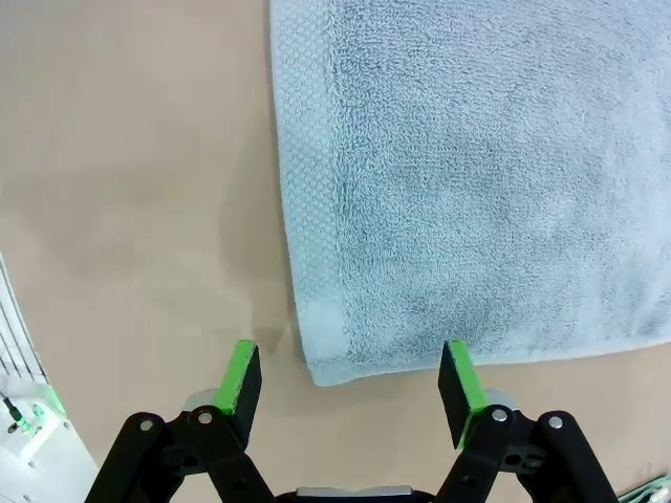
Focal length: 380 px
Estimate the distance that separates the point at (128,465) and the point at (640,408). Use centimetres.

About 28.1cm

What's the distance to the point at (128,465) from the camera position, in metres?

About 0.073m

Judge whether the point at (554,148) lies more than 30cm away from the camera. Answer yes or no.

No

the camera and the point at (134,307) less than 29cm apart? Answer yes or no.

Yes

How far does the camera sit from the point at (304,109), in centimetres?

About 12.1cm

